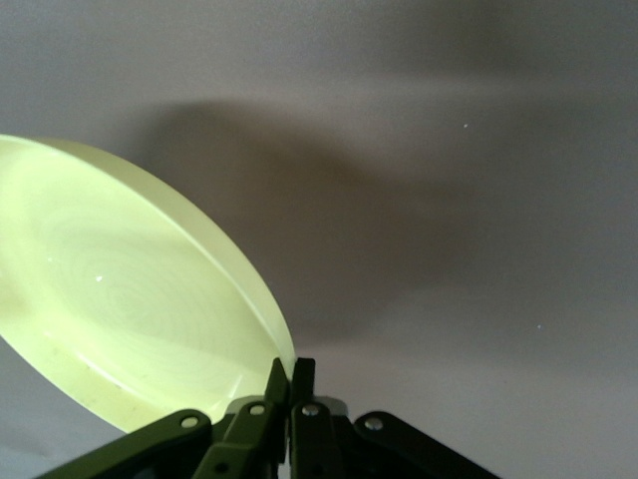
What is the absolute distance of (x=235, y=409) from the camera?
0.12 m

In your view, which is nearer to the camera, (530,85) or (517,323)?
(530,85)

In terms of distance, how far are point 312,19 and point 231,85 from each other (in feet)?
0.18

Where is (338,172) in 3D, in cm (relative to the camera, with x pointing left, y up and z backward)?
(-0.9, 3.8, -21.2)

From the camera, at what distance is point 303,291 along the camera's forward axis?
0.27 metres

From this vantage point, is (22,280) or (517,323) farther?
(517,323)

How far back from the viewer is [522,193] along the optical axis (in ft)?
0.63

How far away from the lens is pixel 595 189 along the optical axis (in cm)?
18.3

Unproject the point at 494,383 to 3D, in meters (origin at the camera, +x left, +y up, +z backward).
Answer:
(-0.121, -0.099, -0.266)

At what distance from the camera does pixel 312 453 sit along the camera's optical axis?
0.09 metres

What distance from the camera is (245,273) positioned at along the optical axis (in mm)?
129

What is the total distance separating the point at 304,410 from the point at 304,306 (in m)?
0.15

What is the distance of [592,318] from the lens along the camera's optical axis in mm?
220

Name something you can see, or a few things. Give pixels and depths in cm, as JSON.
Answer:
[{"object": "yellow plate", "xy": [130, 298], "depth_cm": 17.7}]

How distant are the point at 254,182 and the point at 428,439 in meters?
0.17

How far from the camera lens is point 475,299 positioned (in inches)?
9.19

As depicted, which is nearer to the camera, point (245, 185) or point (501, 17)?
point (501, 17)

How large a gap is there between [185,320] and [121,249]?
4.2cm
